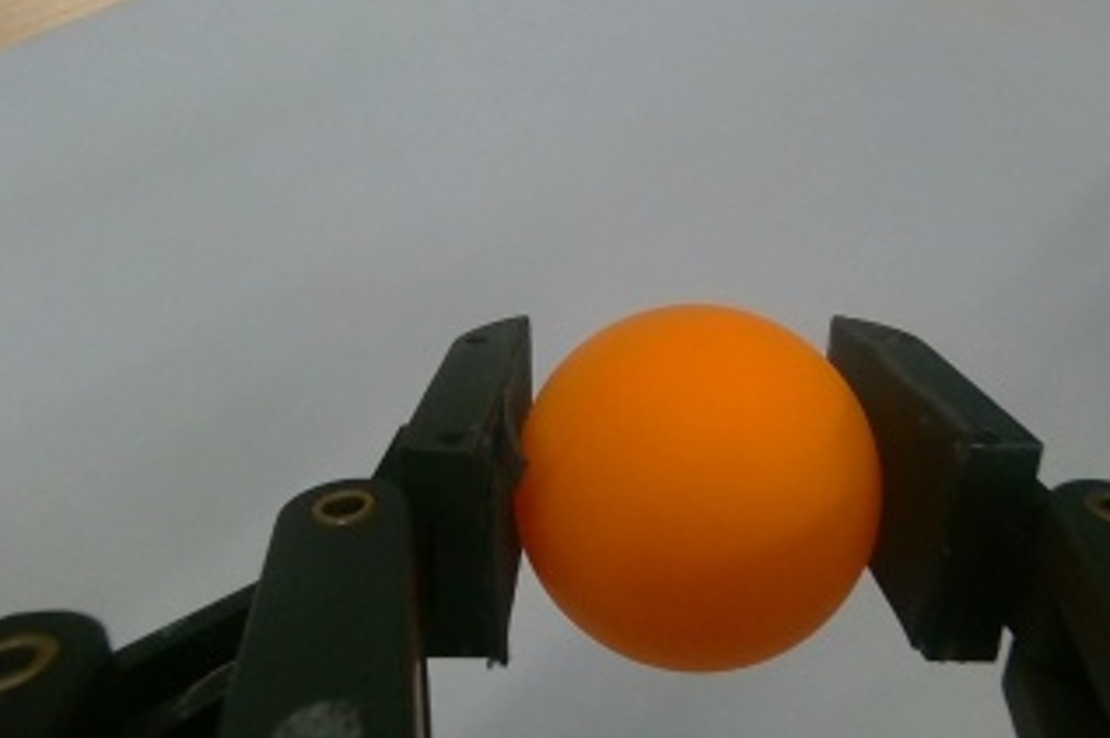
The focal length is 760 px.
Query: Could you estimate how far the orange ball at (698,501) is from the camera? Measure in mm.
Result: About 80mm from the camera.
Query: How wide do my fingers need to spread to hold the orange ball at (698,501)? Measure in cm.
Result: It measures about 4.1cm.
